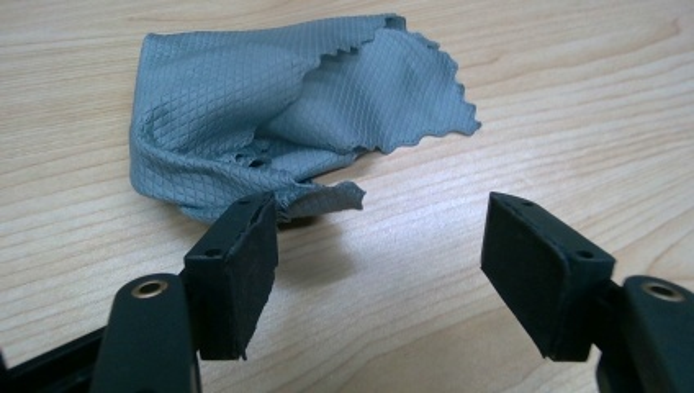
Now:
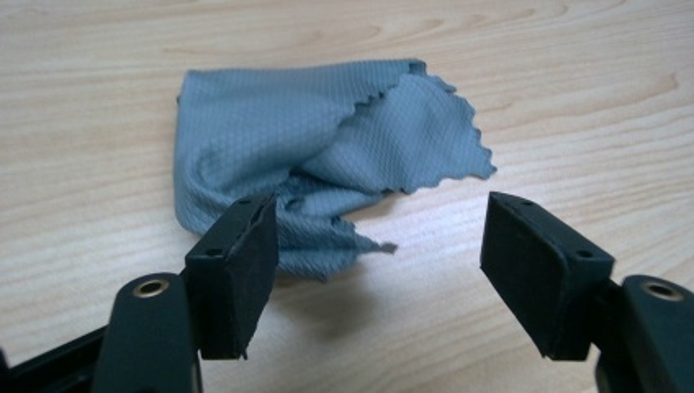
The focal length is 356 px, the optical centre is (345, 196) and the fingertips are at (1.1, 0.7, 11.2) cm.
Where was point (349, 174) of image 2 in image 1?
[318, 132]
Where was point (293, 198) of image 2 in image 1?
[258, 159]
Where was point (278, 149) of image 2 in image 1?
[237, 105]
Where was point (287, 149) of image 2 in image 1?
[247, 106]
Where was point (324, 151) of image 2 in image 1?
[290, 108]
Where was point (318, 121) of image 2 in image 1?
[280, 75]
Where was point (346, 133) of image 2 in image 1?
[314, 89]
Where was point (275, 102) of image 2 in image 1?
[234, 57]
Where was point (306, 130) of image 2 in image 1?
[267, 84]
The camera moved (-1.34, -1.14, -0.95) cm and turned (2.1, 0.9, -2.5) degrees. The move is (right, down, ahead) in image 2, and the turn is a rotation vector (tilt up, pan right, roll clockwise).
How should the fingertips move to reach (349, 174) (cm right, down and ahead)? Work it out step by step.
Match in image 1: (318, 132)
Lens distortion: small
With the camera's turn undone = (318, 132) rotated by (-2.1, -0.9, 2.5) degrees = (315, 144)
Parallax in x = 315 - 349 = -34 px
Pixels from centre = 315 - 345 = -30 px
Depth = (focal length × move right - pixels from centre × move ahead) / parallax = (356 × (-1.34) - (-30) × (-0.95)) / (-34) = (-477.04 - 28.5) / (-34) = -505.54 / (-34) = 14.9 cm
Right of the camera = (x - centre x) × depth / focal length = (349 - 345) × 14.9 / 356 = 0.2 cm
Down from the camera = (y - centre y) × depth / focal length = (174 - 196) × 14.9 / 356 = -0.9 cm
Offset = (right, down, depth) - fingertips = (0.2, -0.9, 14.9) - (1.1, 0.7, 11.2) = (-0.9, -1.6, 3.7) cm
Between the fingers? no
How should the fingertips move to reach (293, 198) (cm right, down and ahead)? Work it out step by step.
Match in image 1: (258, 159)
Lens distortion: small
With the camera's turn undone = (258, 159) rotated by (-2.1, -0.9, 2.5) degrees = (254, 168)
Parallax in x = 254 - 293 = -39 px
Pixels from centre = 254 - 345 = -91 px
Depth = (focal length × move right - pixels from centre × move ahead) / parallax = (356 × (-1.34) - (-91) × (-0.95)) / (-39) = (-477.04 - 86.45) / (-39) = -563.49 / (-39) = 14.4 cm
Right of the camera = (x - centre x) × depth / focal length = (293 - 345) × 14.4 / 356 = -2.1 cm
Down from the camera = (y - centre y) × depth / focal length = (198 - 196) × 14.4 / 356 = 0.1 cm
Offset = (right, down, depth) - fingertips = (-2.1, 0.1, 14.4) - (1.1, 0.7, 11.2) = (-3.2, -0.6, 3.2) cm
Between the fingers? no
